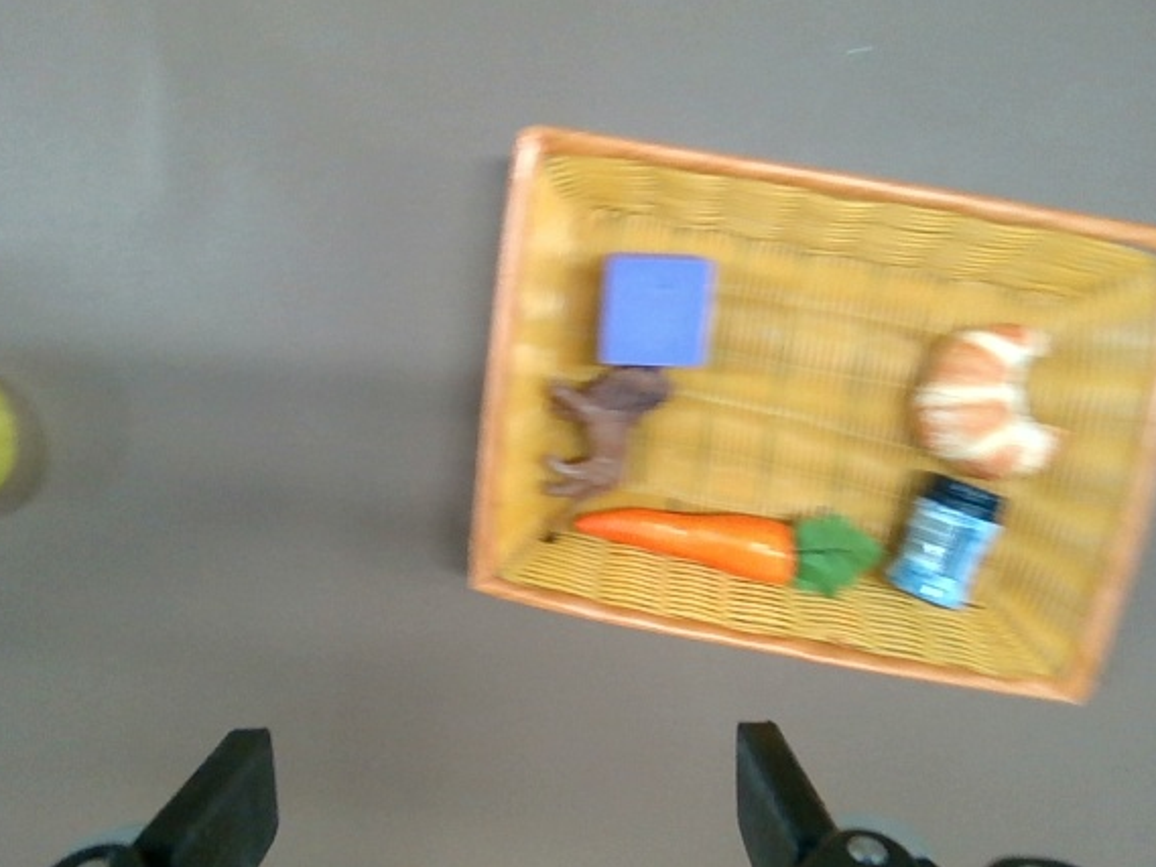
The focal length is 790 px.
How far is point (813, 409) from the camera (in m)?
0.52
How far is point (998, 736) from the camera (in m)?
0.55
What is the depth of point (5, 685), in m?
0.60
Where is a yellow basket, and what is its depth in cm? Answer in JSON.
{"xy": [848, 273], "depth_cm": 50.6}
